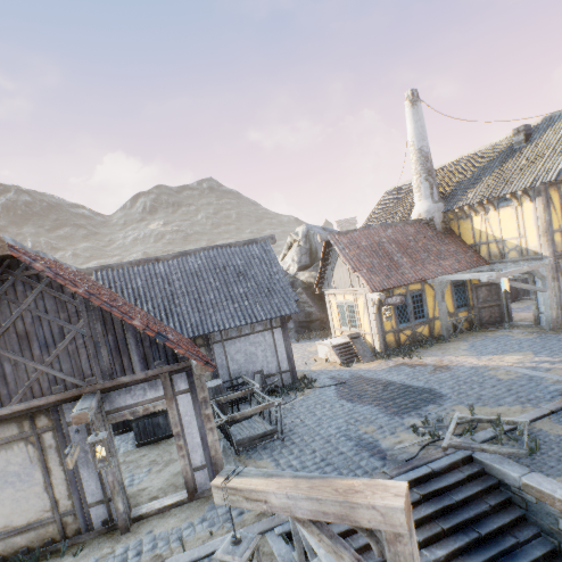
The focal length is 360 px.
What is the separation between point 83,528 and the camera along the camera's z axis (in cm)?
676

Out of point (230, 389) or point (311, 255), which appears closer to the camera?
point (230, 389)

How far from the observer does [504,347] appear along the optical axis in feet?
47.3

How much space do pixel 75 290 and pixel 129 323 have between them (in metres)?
1.24

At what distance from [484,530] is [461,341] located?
424 inches

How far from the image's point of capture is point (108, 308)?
6357 mm

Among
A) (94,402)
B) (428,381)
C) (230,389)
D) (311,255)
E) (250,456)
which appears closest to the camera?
(94,402)

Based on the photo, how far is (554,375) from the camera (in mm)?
10969

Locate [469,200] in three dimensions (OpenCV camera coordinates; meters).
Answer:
(8.68, -3.63, 17.85)

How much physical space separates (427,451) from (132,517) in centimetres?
655

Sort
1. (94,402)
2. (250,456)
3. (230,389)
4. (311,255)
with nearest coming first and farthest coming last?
(94,402)
(250,456)
(230,389)
(311,255)

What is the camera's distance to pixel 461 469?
24.6 ft

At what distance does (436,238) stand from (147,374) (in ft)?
53.3

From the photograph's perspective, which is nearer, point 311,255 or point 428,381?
point 428,381

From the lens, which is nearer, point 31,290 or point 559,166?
point 31,290

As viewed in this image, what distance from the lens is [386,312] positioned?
48.2ft

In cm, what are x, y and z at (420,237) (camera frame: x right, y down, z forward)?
(687, -209, 1884)

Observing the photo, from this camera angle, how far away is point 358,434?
9399 mm

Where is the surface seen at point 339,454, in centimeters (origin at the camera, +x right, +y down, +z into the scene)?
(139, 419, 853)

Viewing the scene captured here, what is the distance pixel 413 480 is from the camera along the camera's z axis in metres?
7.16

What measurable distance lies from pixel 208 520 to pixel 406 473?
13.5 ft

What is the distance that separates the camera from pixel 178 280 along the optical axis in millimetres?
13577

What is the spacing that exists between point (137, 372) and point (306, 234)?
1988cm
